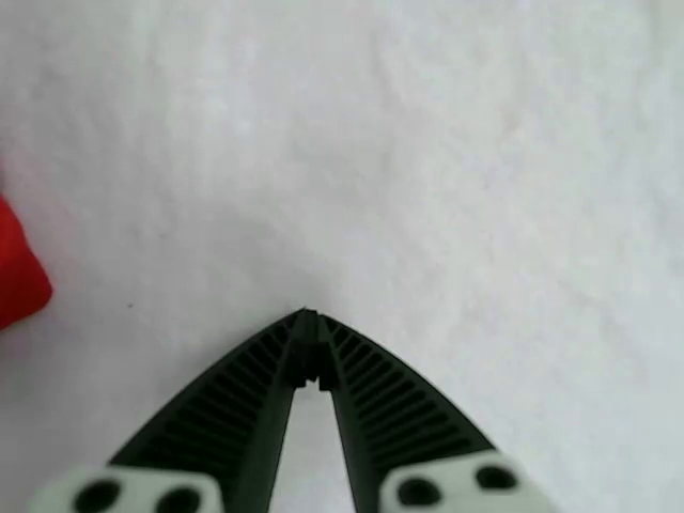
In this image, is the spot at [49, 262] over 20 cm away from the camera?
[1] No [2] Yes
1
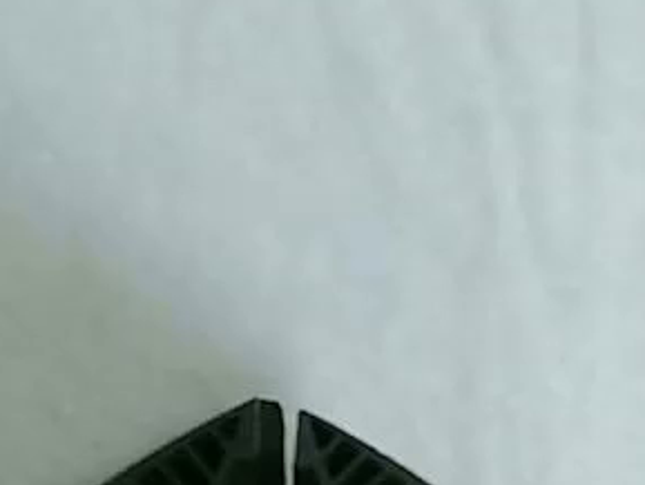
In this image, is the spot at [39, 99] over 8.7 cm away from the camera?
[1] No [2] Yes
2
